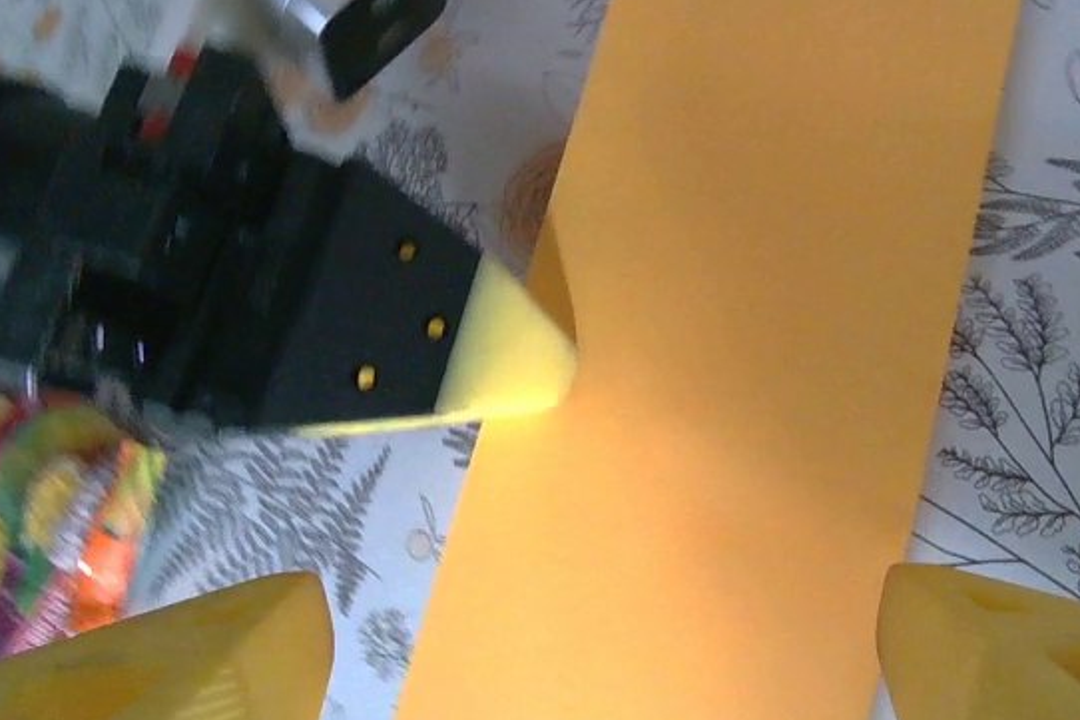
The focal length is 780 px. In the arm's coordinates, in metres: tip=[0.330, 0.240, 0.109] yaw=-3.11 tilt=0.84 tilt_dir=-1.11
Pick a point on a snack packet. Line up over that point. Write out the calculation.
Snack packet: pixel (56, 489)
Going straight down, the gripper lands at: (780, 579)
Offset right in the picture ≈ -0.223 m
Offset up in the picture ≈ 0.030 m
Picture right, in the arm's axes = (cos(yaw), sin(yaw)) = (cos(-3.11), sin(-3.11)) = (-1.000, -0.032)
Picture up, in the arm's axes = (-sin(yaw), cos(yaw)) = (0.032, -1.000)
Move = offset right * picture right + offset up * picture up = -0.223 * (-1.000, -0.032) + 0.030 * (0.032, -1.000) = (0.224, -0.023) m
New position = tip + move = (0.330, 0.240) + (0.224, -0.023) = (0.554, 0.217) m
Length of the move = sqrt(0.224^2 + (-0.023)^2) = 0.225 m
Lined up already (within 0.02 m)? 0.225 >= 0.02, so no
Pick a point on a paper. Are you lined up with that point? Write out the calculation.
Paper: pixel (676, 541)
Going straight down, the gripper lands at: (780, 579)
Offset right in the picture ≈ -0.024 m
Offset up in the picture ≈ 0.010 m
Picture right, in the arm's axes = (cos(yaw), sin(yaw)) = (cos(-3.11), sin(-3.11)) = (-1.000, -0.032)
Picture up, in the arm's axes = (-sin(yaw), cos(yaw)) = (0.032, -1.000)
Move = offset right * picture right + offset up * picture up = -0.024 * (-1.000, -0.032) + 0.010 * (0.032, -1.000) = (0.024, -0.009) m
New position = tip + move = (0.330, 0.240) + (0.024, -0.009) = (0.354, 0.231) m
Length of the move = sqrt(0.024^2 + (-0.009)^2) = 0.026 m
Lined up (within 0.02 m)? 0.026 >= 0.02, so no
